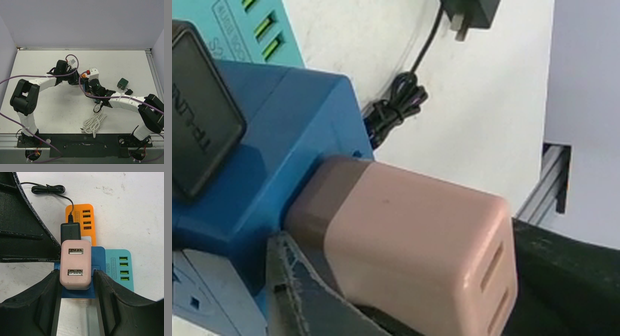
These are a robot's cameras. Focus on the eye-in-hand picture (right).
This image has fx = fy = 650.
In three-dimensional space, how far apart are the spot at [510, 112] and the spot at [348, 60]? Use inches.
Approx. 11.3 in

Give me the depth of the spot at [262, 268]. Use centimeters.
Approx. 14.3 cm

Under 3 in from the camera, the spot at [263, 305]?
No

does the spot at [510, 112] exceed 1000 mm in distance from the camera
No

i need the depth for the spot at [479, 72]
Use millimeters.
Approx. 507 mm

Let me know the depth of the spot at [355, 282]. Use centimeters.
Approx. 14.5 cm

